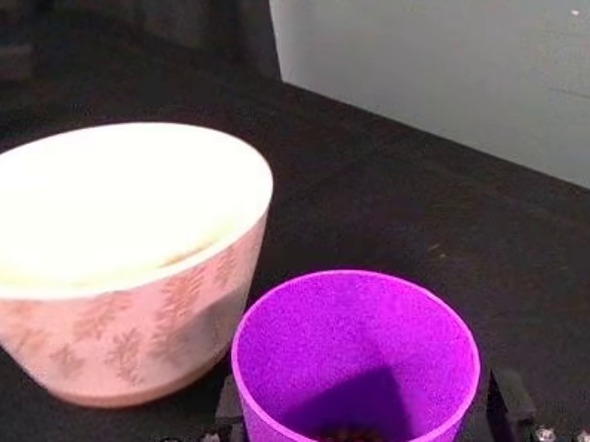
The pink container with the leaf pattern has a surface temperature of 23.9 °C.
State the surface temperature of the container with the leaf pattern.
23.9 °C
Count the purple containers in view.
1
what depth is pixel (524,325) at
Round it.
28 cm or so.
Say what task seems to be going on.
Possibly pouring from one container into another
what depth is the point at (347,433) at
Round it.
Roughly 17 cm from the viewpoint.
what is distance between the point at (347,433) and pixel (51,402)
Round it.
I get 14 cm.
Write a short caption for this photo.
Two open containers on a dark surface
